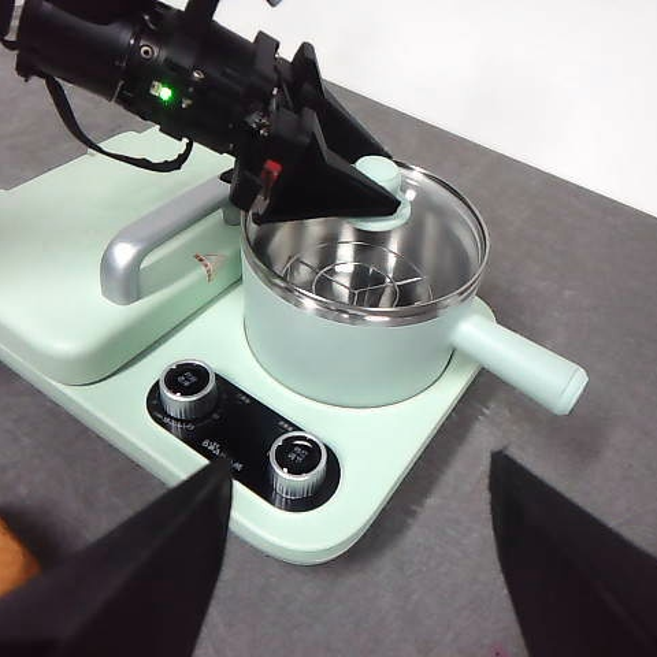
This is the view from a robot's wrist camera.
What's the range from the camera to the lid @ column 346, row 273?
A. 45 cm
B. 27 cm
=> A
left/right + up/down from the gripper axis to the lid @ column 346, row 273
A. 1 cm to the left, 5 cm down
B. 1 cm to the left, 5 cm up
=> A
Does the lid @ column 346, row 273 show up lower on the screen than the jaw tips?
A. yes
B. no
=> B
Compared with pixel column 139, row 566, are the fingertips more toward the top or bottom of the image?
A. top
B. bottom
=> A
